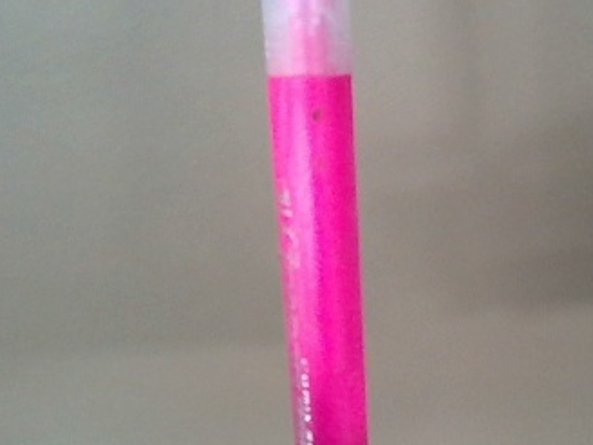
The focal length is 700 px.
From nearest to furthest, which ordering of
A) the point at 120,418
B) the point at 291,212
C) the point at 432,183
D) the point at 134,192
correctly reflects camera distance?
the point at 291,212, the point at 432,183, the point at 134,192, the point at 120,418

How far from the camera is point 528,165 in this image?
22.0 centimetres

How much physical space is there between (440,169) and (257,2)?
0.077m

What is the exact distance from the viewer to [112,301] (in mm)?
290

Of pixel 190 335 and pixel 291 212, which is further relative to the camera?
pixel 190 335

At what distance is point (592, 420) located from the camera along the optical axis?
0.263 meters

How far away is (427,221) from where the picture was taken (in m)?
0.239

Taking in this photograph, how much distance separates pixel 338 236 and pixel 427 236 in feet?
0.395

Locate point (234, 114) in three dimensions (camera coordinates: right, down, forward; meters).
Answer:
(-0.020, -0.035, 0.238)

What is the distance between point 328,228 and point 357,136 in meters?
0.109

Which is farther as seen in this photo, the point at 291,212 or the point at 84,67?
the point at 84,67

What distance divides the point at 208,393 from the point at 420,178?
13.8cm

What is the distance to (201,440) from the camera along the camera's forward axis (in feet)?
1.047

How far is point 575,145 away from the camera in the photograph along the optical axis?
21.3 cm

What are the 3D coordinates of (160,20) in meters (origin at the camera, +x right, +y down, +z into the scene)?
(-0.042, -0.063, 0.229)

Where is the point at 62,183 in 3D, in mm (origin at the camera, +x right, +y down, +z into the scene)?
(-84, -14, 268)

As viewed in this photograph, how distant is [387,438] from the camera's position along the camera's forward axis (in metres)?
0.293

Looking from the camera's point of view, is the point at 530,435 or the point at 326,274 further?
the point at 530,435

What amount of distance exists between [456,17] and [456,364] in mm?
131

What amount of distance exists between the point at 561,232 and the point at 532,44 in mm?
65

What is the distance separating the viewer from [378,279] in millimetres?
255

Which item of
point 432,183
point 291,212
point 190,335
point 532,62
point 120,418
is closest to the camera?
point 291,212

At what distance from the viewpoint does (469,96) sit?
0.705ft
